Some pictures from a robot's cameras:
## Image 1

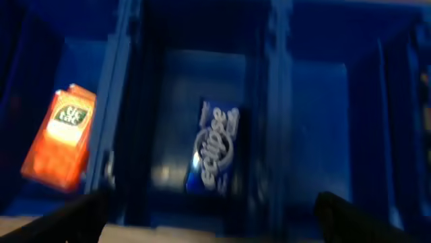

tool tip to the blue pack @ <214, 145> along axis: 8 cm
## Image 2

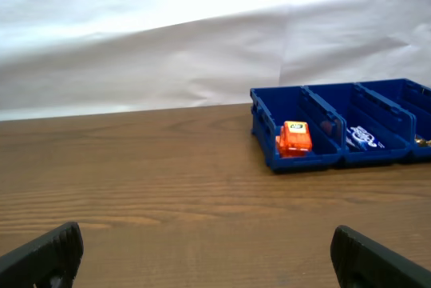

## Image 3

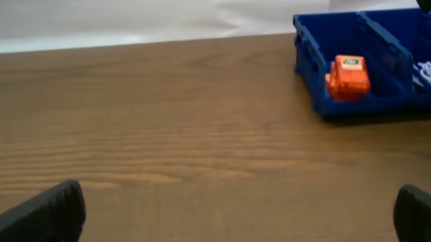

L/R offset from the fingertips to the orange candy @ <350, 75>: Right 13 cm
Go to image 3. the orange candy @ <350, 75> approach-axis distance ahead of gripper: 30 cm
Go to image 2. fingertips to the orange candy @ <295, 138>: 34 cm
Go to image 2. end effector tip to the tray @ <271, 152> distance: 30 cm
